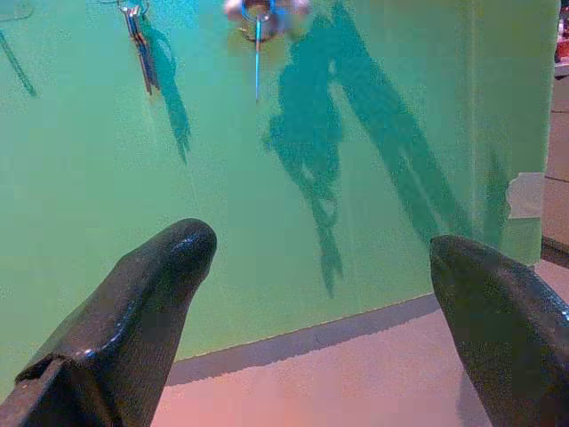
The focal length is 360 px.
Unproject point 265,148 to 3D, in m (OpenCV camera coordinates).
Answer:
(-0.017, -0.048, 0.277)

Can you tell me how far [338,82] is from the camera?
0.893 ft

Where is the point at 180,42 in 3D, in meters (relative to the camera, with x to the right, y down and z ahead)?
(-0.073, -0.115, 0.244)

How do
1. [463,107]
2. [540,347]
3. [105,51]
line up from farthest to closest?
[463,107] → [105,51] → [540,347]

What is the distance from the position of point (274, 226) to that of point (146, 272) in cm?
22.5

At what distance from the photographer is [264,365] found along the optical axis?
342mm

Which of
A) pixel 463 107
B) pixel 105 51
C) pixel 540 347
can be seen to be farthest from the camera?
pixel 463 107

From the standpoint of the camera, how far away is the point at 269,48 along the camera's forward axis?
256 millimetres

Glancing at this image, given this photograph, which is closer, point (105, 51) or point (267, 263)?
point (105, 51)

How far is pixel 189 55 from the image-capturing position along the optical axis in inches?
9.75

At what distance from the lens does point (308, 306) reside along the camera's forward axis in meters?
0.326

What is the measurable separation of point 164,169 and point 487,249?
230 millimetres

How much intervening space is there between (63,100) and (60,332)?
0.753ft

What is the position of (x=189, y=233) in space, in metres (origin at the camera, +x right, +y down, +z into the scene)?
(-0.025, 0.006, 0.092)

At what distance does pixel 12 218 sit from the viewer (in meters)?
0.254

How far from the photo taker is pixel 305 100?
271 millimetres

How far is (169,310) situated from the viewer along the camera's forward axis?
0.253 ft

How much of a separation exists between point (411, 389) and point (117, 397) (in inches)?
15.86

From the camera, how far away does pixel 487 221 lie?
1.101 ft

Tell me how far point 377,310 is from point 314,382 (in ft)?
0.318

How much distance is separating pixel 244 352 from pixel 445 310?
0.269 m

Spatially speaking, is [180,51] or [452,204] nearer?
[180,51]
